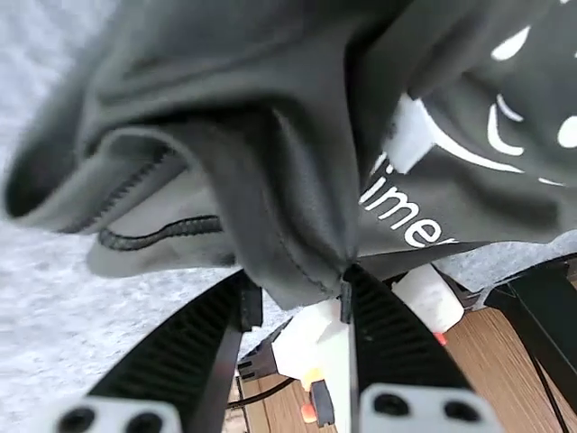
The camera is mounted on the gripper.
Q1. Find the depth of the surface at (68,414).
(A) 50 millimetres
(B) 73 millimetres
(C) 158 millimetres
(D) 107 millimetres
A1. B

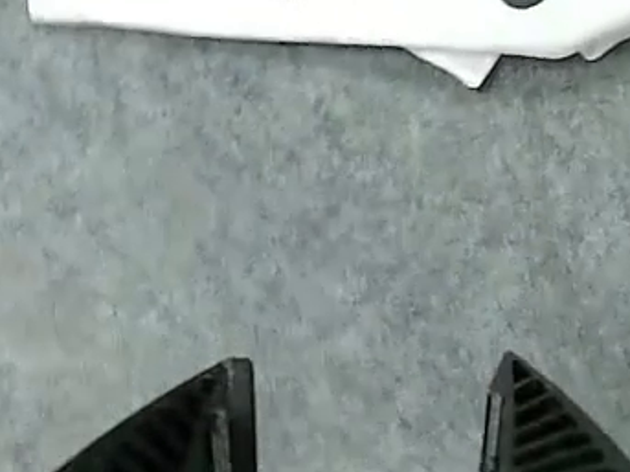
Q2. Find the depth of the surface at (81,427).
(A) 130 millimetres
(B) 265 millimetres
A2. B

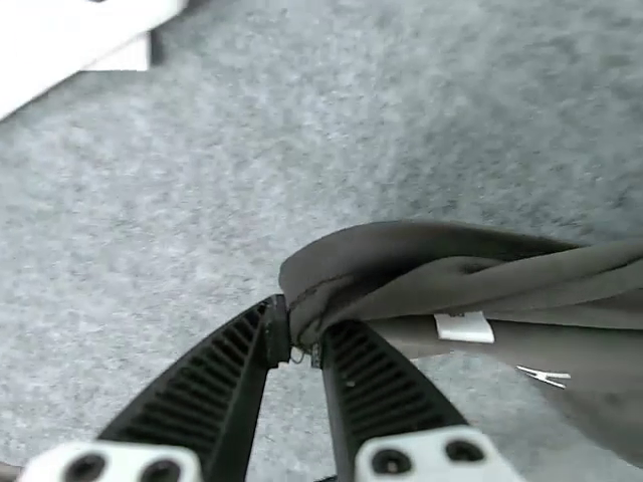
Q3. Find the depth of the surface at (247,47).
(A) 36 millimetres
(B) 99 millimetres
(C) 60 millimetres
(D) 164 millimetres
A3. D

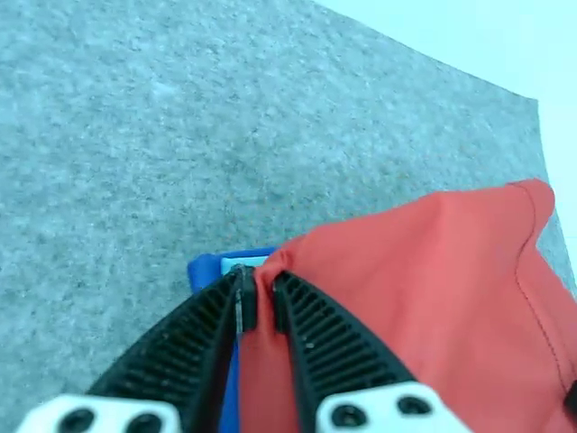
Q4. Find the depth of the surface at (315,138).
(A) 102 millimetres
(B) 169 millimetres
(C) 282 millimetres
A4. C

